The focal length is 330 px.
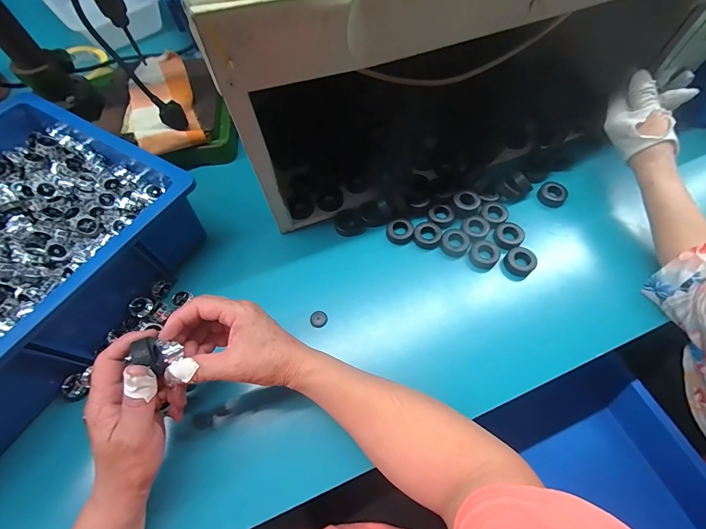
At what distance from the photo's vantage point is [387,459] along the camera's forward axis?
0.290m

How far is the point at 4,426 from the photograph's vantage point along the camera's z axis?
347mm

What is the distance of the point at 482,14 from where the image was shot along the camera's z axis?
0.297 m

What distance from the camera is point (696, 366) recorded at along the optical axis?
20.29 inches

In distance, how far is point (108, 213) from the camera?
0.441 meters

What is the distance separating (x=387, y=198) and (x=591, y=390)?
51.1cm

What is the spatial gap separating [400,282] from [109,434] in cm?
39.3

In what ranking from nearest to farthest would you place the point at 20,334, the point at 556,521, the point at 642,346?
1. the point at 556,521
2. the point at 20,334
3. the point at 642,346

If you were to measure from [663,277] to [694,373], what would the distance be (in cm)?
26.6

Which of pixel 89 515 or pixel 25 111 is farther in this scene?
pixel 25 111

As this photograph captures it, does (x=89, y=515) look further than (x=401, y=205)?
No

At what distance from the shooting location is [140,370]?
0.884 feet

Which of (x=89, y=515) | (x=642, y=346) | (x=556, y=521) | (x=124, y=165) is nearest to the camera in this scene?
(x=556, y=521)

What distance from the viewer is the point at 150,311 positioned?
41.2 centimetres

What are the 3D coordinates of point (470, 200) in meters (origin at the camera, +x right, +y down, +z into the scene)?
(0.167, -0.091, 0.462)

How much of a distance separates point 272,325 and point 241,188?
333 mm

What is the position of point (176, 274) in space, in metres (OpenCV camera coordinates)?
(-0.244, 0.014, 0.449)

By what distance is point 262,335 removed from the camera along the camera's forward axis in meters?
0.300

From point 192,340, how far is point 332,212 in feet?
0.834

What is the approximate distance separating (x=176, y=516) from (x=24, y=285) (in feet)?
1.083

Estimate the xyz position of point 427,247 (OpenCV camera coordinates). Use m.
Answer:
(0.105, -0.024, 0.457)

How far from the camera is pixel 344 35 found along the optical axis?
0.879ft

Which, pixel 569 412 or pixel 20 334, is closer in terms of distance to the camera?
pixel 20 334
